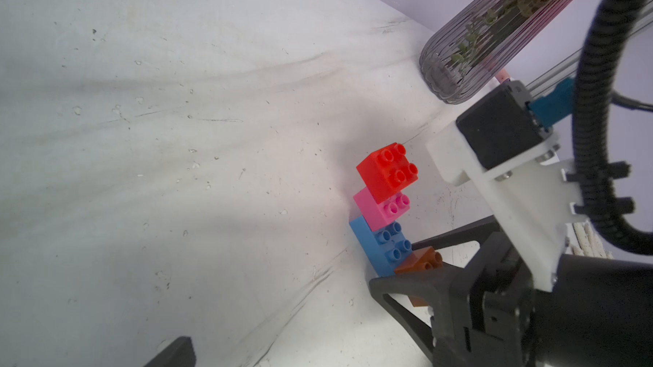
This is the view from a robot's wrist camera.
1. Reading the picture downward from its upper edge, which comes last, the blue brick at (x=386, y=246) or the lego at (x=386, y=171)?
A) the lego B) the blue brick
B) the blue brick
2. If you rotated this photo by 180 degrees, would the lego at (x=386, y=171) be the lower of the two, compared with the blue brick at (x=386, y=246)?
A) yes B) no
A) yes
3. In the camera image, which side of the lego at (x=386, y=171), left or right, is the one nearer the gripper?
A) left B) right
A) left
